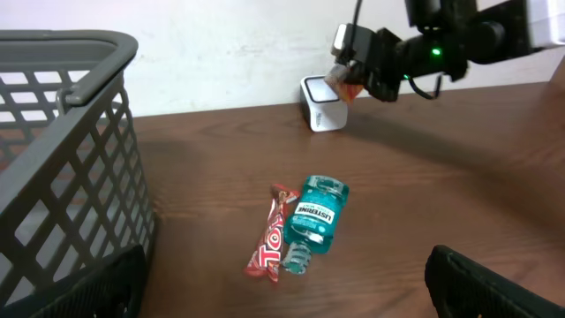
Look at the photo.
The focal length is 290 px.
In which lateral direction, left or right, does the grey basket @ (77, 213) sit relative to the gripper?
Left.

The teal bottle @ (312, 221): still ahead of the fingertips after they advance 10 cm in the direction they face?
Yes.

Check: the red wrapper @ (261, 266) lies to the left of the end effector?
Yes.

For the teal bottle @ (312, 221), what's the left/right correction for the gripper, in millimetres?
Right by 40 mm.

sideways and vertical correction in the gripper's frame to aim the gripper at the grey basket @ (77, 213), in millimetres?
Left by 156 mm, down by 58 mm.

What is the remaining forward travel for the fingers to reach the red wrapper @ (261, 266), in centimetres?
~20.6 cm.

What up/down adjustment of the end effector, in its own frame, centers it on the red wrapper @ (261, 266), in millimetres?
Down by 220 mm.

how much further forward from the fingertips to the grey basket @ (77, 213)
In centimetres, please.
~10.3 cm.

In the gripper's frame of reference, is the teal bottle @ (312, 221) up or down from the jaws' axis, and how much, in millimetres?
Down by 187 mm.

